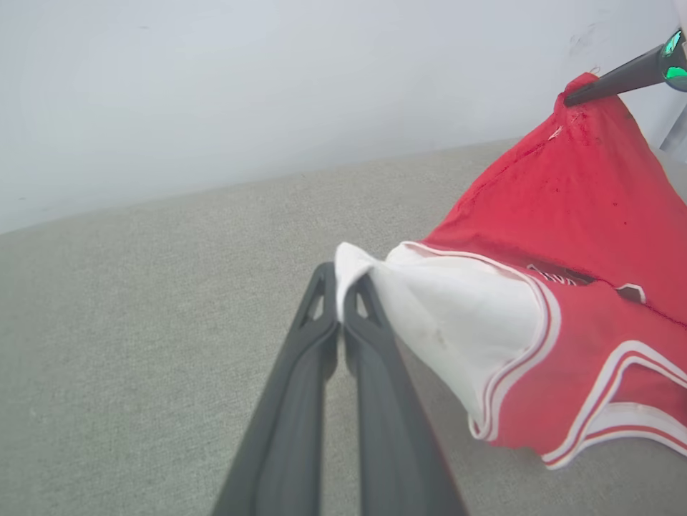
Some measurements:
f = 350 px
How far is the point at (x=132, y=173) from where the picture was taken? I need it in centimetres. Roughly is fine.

60 centimetres

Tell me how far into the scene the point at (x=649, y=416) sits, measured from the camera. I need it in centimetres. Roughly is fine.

24 centimetres

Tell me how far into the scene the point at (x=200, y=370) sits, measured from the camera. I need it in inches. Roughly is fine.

11 inches

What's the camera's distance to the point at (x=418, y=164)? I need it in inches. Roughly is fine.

20 inches

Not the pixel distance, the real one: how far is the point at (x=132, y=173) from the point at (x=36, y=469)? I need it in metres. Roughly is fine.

0.49 metres

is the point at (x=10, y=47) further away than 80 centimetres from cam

No

